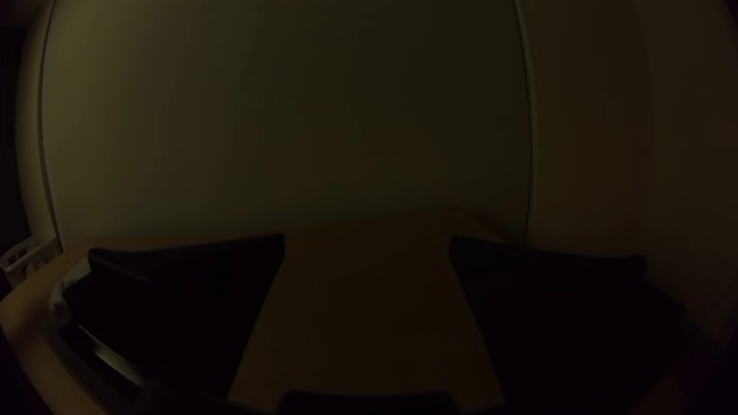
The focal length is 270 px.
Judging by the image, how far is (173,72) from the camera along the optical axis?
19.38 inches

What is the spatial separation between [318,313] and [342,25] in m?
0.56

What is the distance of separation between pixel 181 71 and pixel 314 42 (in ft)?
1.13

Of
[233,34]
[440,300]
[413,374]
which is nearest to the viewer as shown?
[413,374]

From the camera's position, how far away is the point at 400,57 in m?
0.56

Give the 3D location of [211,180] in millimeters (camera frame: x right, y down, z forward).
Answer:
(-372, 13, 554)

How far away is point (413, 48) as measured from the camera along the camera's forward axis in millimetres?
557

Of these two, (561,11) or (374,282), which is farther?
(561,11)

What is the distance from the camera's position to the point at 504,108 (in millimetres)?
613

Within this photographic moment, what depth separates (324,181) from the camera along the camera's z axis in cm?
58.7

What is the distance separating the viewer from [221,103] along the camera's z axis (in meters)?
0.53

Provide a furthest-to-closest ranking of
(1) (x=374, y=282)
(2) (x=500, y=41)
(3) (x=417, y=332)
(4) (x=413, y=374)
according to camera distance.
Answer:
(2) (x=500, y=41) → (1) (x=374, y=282) → (3) (x=417, y=332) → (4) (x=413, y=374)

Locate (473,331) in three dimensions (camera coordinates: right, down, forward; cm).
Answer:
(10.6, 15.7, 21.6)

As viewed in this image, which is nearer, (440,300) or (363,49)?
(440,300)

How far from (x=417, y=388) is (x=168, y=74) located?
76.7 centimetres

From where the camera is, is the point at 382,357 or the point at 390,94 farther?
the point at 390,94

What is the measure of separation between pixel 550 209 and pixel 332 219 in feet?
2.05

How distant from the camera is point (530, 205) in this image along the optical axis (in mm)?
687

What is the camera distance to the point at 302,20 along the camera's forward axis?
1.688ft

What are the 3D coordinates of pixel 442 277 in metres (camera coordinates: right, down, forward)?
(0.097, 0.134, 0.317)

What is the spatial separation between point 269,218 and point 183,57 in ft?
1.53

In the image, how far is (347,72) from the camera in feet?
1.80

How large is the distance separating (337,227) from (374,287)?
229 millimetres
